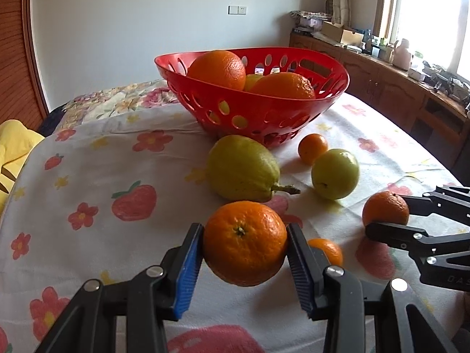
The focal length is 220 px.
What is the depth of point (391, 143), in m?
0.313
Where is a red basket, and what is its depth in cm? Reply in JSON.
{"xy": [223, 111], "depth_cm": 19.6}
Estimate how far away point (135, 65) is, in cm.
163.3
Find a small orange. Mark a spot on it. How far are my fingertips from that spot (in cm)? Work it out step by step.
Where the fingertips would meet: pixel (246, 229), depth ≈ 13.1 cm
Small orange: pixel (245, 234), depth ≈ 9.9 cm
Ahead = object depth - fingertip depth = 9.9 - 13.1 = -3.2 cm
Right of the fingertips ≈ 0.0 cm
Down from the fingertips ≈ -0.6 cm
Straight-line distance = √(ahead² + right² + down²) = √((-3.2)² + 0.0² + (-0.6)²) = 3.3 cm
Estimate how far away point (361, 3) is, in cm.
136.8
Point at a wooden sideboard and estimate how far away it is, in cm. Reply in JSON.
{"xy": [429, 115], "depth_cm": 90.9}
